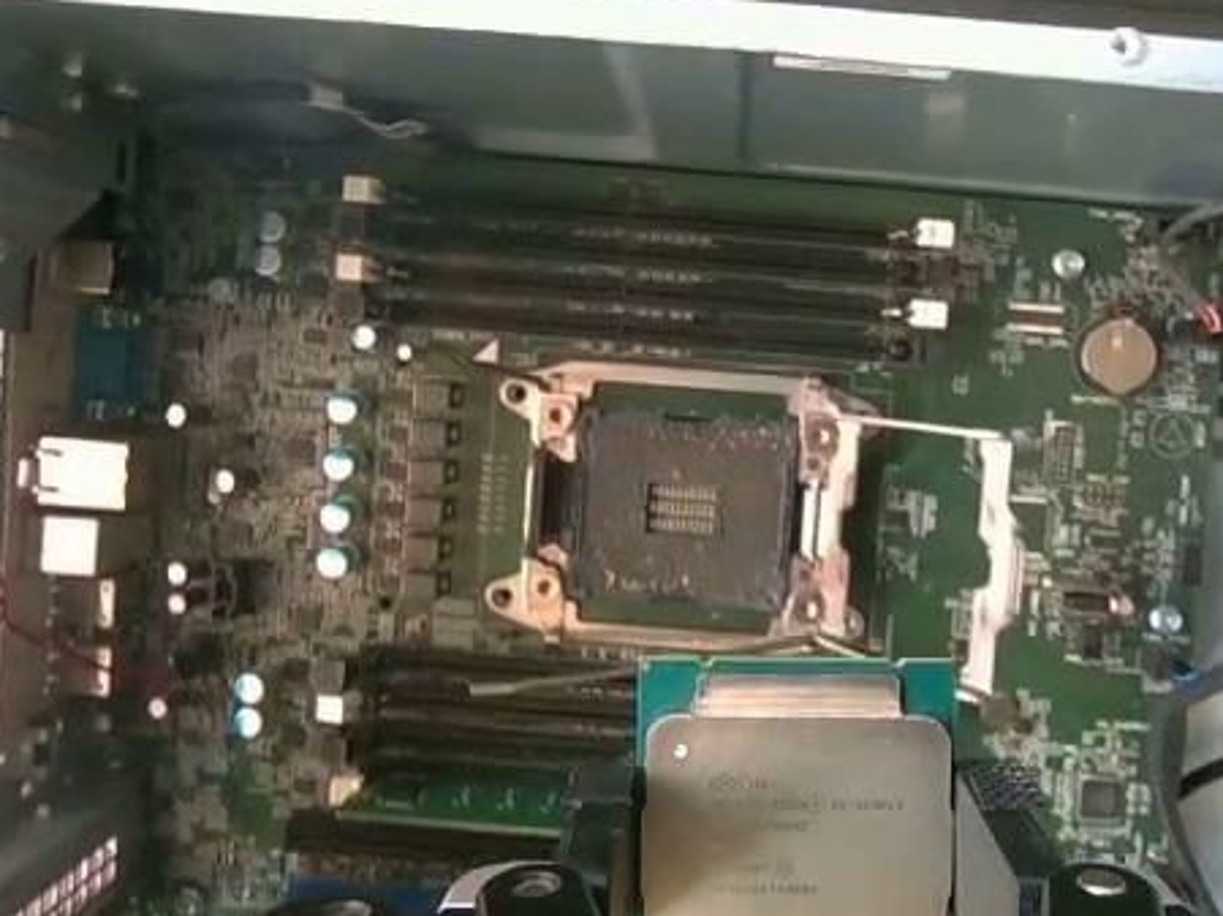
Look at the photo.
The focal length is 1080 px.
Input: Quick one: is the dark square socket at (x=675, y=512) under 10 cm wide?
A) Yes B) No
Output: A)
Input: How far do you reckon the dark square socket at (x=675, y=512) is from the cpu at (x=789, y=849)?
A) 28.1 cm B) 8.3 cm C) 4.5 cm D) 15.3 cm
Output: D)
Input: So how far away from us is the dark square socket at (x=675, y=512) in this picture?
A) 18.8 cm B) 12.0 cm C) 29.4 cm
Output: C)
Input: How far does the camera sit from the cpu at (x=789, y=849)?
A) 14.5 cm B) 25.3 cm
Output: A)
